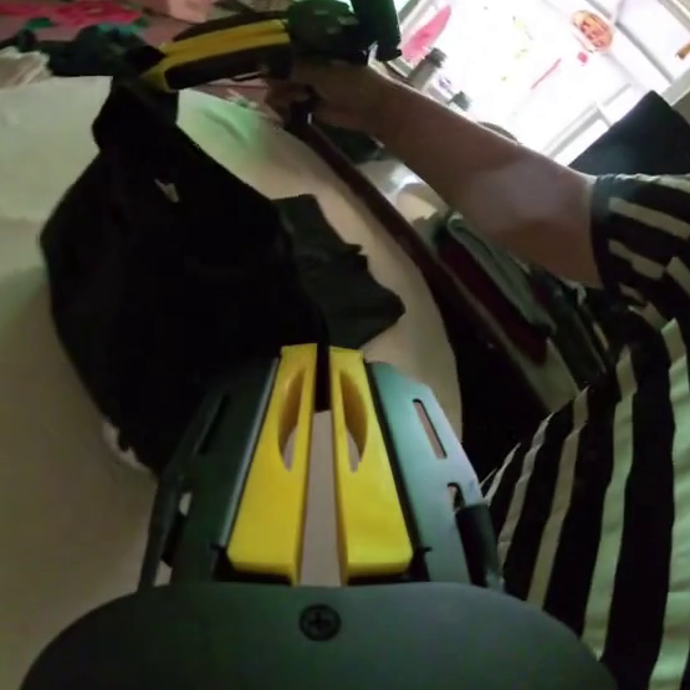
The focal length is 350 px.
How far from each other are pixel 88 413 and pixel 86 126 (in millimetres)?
465

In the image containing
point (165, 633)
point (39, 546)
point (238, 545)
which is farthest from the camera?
point (39, 546)

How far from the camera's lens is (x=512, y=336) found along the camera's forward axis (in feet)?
2.04

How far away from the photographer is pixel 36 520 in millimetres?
178

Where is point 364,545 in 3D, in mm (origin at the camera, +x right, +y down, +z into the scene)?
(4, 39, 62)

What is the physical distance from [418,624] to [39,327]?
0.36 m

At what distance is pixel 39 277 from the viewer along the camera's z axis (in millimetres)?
263

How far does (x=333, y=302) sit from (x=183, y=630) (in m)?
0.44

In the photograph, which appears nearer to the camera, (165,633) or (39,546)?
(165,633)

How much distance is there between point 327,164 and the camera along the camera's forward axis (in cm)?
68.6

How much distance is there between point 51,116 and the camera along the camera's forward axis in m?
0.35

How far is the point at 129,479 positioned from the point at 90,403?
0.07 meters

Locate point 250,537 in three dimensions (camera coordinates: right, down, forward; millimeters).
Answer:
(-19, 39, 62)

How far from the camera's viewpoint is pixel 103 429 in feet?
0.80

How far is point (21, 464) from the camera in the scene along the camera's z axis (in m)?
0.19

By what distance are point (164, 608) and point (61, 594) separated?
0.26m

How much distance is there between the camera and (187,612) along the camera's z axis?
0.140 ft

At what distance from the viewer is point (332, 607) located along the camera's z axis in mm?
47

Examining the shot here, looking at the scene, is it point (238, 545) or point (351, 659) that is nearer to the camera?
point (351, 659)

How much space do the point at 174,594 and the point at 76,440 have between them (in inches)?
10.45

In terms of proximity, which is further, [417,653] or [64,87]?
[64,87]

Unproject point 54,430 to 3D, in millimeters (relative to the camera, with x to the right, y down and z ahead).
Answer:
(-237, 70, 217)

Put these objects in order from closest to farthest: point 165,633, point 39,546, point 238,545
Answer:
1. point 165,633
2. point 238,545
3. point 39,546
